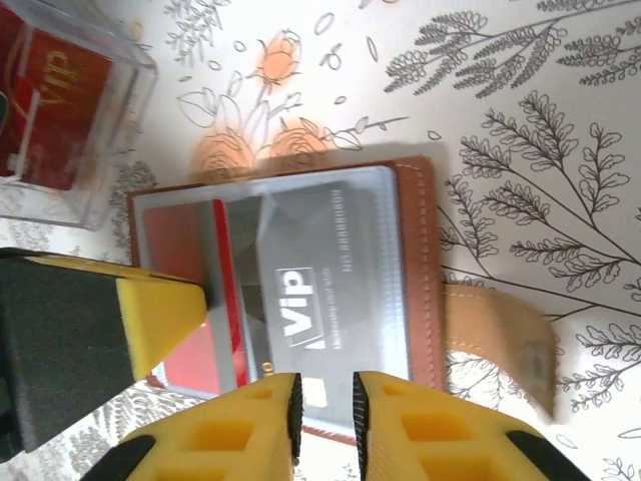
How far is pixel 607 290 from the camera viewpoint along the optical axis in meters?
0.10

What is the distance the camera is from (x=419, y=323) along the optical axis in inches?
4.88

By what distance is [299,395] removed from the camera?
0.298ft

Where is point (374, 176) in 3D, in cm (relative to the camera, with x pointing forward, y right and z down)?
(12.2, 1.6, -2.0)

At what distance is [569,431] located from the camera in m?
0.11

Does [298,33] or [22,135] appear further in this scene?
[22,135]

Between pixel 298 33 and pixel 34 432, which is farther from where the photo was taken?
pixel 298 33

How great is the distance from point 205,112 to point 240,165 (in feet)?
0.10

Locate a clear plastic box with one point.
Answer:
(60, 111)

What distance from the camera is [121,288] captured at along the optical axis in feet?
0.42

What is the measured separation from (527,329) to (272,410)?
8.2 centimetres

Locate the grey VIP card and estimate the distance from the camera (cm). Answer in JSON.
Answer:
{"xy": [321, 272], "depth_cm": 13.4}

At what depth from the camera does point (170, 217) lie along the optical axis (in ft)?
0.57

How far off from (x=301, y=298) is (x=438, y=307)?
4.7cm

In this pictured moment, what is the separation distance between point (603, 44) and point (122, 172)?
21.1cm

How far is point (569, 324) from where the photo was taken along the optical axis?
10.9cm

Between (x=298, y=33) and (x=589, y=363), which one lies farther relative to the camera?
(x=298, y=33)

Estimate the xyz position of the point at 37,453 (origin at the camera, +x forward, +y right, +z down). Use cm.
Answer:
(32.4, -23.9, 17.8)

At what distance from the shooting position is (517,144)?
110 mm

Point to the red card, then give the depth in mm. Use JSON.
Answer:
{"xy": [172, 246], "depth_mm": 175}
